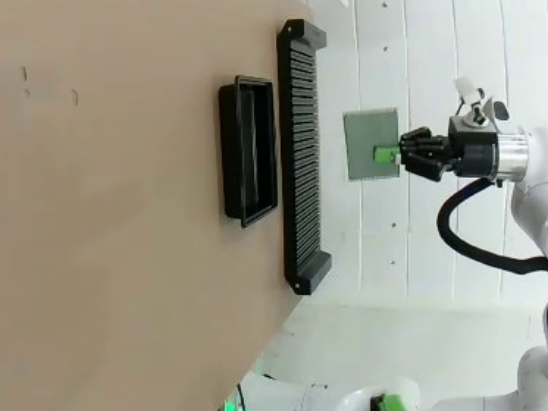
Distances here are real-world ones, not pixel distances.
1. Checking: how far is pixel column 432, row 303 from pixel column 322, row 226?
About 0.55 m
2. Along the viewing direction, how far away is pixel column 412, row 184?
About 2.03 m
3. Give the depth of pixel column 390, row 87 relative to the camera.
About 2.01 m
